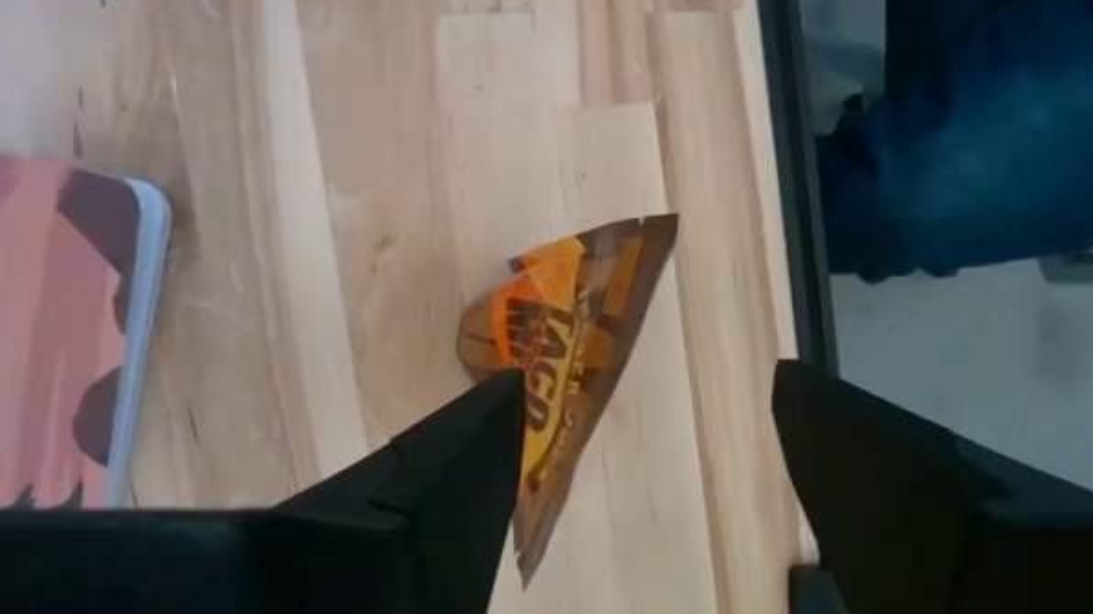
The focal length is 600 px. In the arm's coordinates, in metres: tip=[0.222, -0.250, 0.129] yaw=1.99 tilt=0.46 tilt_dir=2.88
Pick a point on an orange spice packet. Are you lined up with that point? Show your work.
Orange spice packet: pixel (558, 350)
Where the gripper would land: (608, 377)
Error right in the picture ≈ -0.004 m
Error up in the picture ≈ 0.003 m
Picture right, in the arm's axes = (cos(yaw), sin(yaw)) = (cos(1.99), sin(1.99)) = (-0.407, 0.913)
Picture up, in the arm's axes = (-sin(yaw), cos(yaw)) = (-0.913, -0.407)
Move = error right × picture right + error up × picture up = -0.004 × (-0.407, 0.913) + 0.003 × (-0.913, -0.407) = (-0.001, -0.005) m
Target = tip + move = (0.222, -0.250) + (-0.001, -0.005) = (0.221, -0.255) m
Length of the move = √((-0.001)² + (-0.005)²) = 0.005 m
Lined up (within 0.02 m)? 0.005 < 0.02, so yes
